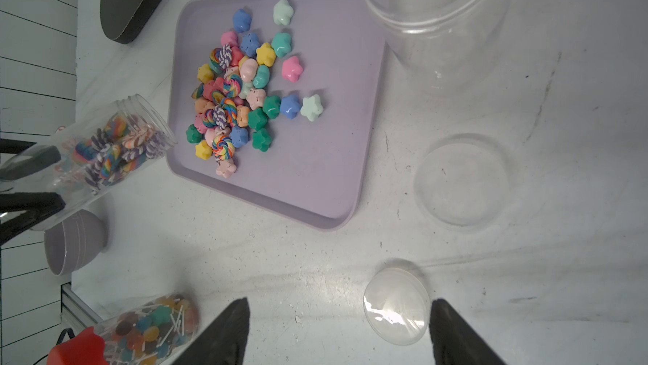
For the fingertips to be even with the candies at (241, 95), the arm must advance 0.223m.
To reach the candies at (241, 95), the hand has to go left.
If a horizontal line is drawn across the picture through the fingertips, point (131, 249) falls above it.
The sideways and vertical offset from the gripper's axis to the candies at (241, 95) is 0.114m to the left and 0.038m up.
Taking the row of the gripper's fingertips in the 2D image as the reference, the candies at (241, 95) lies above it.
